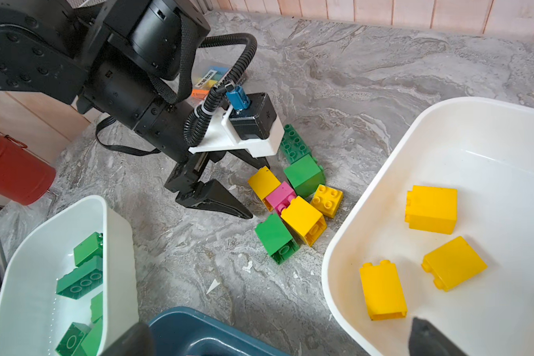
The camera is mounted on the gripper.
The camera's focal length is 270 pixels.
Query: Suppose the fingers open to 0.5 inches. Is the yellow lego near (381, 285) too wide to slip between them? Return a boolean.
Result: true
Query: quick one: in the image, would the yellow brick near (432, 203) go down or up to get to the yellow lego near (381, 285)?
Result: down
